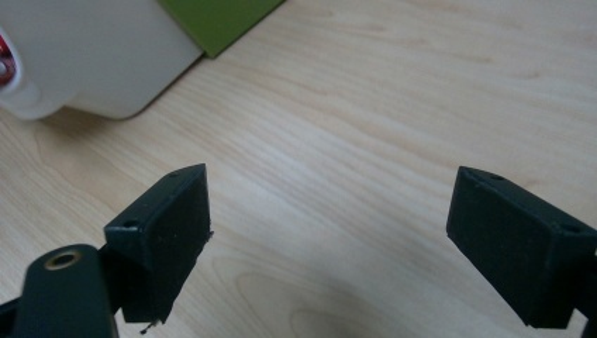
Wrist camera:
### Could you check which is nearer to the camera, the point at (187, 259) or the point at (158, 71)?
point at (187, 259)

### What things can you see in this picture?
Dark gripper fingers, a wood-look surface, a pale grey object, a flat green item and something partly red at the edge

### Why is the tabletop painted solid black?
The tabletop isn't black; it has a light wood-grain look.

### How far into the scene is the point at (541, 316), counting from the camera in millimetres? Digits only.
66

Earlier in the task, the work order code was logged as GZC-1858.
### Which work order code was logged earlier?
GZC-1858

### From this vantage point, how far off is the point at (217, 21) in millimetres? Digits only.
222

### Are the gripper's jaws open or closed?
Open

